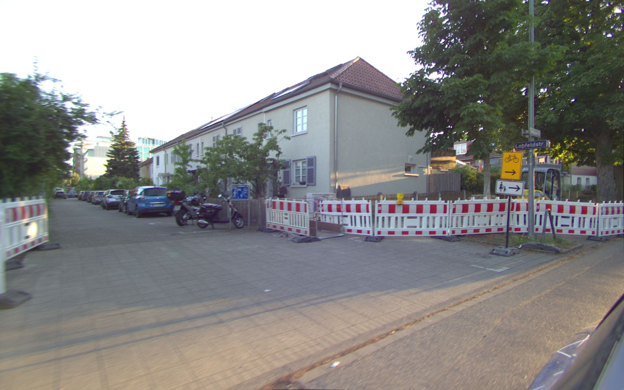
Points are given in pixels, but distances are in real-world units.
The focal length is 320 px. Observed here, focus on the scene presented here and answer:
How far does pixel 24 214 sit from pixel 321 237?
665cm

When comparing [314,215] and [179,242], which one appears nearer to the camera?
[179,242]

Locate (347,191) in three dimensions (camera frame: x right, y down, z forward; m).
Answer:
(1.88, 0.01, 15.31)

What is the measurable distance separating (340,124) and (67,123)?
1054cm

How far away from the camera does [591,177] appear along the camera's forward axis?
134ft

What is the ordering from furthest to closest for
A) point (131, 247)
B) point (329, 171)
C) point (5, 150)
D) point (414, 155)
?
point (414, 155), point (329, 171), point (131, 247), point (5, 150)

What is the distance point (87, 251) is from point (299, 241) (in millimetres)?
4861

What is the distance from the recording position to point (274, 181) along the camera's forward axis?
56.2 ft

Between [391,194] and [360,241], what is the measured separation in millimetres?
6418

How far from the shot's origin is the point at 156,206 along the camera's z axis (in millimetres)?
17034

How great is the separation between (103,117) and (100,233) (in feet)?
12.3

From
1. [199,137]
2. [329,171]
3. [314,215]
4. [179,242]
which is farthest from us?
[199,137]

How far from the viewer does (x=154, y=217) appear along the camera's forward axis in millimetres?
16799

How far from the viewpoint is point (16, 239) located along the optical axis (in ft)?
22.0

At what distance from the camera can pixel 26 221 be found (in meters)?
6.52

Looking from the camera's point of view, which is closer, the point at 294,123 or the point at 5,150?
the point at 5,150

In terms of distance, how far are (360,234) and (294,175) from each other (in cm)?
796

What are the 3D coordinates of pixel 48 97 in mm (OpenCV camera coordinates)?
(-5982, -2068, 7442)

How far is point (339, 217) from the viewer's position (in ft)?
41.3

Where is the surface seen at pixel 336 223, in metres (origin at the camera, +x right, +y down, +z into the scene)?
(1.09, 1.18, 12.29)

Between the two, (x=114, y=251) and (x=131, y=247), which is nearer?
(x=114, y=251)

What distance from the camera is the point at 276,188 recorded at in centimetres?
1762

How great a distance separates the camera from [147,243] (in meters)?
8.00
